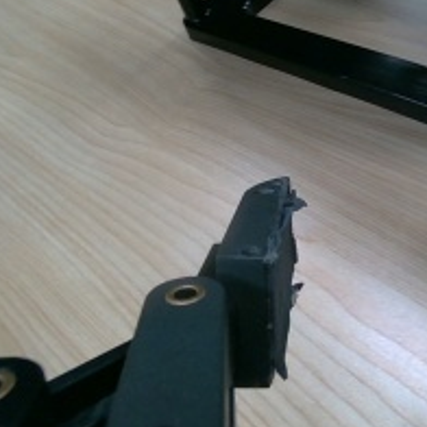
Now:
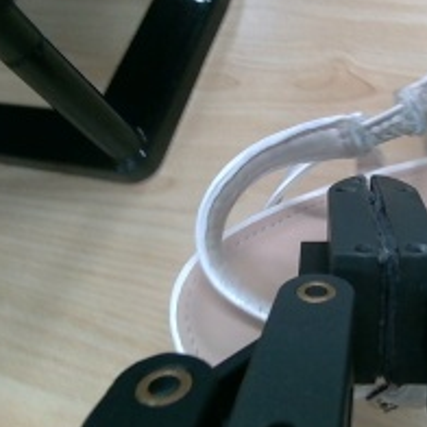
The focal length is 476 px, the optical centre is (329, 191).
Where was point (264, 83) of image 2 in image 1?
out of view
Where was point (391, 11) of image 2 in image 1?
out of view
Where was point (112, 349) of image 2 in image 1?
out of view
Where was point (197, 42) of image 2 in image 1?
out of view
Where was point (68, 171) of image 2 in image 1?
out of view
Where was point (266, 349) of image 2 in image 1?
on the gripper
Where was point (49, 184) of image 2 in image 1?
out of view
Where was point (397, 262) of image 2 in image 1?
on the gripper
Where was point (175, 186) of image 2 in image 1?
out of view
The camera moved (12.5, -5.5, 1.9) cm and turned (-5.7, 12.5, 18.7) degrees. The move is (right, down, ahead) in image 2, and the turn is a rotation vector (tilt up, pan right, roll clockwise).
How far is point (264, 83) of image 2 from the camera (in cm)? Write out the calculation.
Match in image 1: out of view, so can't triangulate
Depth: about 23.1 cm
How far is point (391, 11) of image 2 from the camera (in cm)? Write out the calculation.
Match in image 1: out of view, so can't triangulate
Depth: about 23.8 cm
